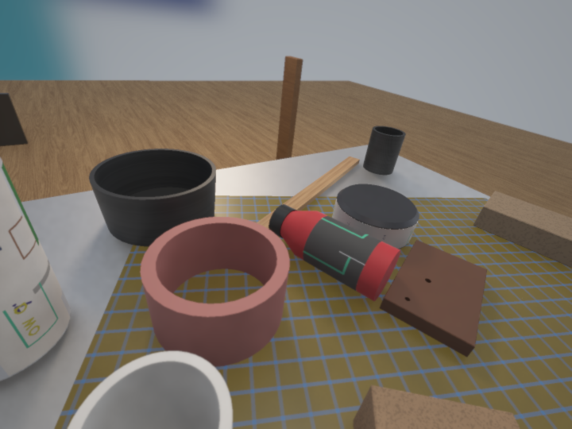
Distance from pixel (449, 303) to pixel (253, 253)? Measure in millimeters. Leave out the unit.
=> 156
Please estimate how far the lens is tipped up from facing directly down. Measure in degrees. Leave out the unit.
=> 57
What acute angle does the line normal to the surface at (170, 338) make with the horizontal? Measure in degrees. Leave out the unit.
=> 0
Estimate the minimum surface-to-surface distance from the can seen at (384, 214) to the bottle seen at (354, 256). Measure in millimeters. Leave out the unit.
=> 20
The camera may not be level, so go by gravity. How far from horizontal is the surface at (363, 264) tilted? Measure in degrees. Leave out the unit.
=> 52
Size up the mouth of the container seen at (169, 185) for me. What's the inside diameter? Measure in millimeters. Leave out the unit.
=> 102
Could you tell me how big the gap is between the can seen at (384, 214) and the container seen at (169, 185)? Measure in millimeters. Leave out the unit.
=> 125
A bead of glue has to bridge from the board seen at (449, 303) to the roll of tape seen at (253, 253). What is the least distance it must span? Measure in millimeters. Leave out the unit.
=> 76
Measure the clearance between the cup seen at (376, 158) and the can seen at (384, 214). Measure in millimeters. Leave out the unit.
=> 115
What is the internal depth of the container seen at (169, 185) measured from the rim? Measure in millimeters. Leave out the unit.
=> 44
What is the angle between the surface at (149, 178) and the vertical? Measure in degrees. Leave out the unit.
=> 4
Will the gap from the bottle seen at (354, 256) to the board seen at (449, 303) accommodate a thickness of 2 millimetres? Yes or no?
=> Yes
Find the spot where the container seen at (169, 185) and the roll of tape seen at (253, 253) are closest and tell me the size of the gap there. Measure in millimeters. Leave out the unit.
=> 34
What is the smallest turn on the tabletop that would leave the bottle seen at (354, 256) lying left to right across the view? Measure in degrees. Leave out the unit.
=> 38
